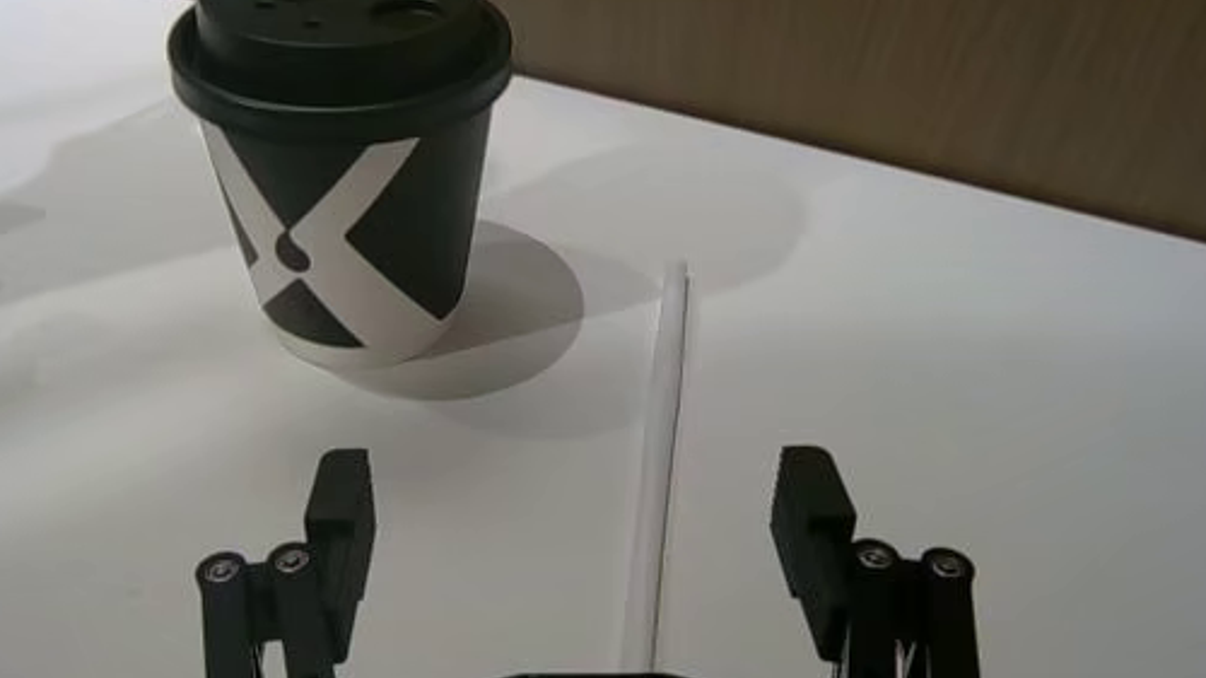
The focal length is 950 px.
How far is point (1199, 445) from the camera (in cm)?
30.3
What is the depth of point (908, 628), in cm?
14.6
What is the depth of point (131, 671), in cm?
22.2
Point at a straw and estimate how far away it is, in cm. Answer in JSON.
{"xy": [659, 425], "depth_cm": 29.0}
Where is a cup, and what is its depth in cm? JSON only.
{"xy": [343, 133], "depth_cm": 22.8}
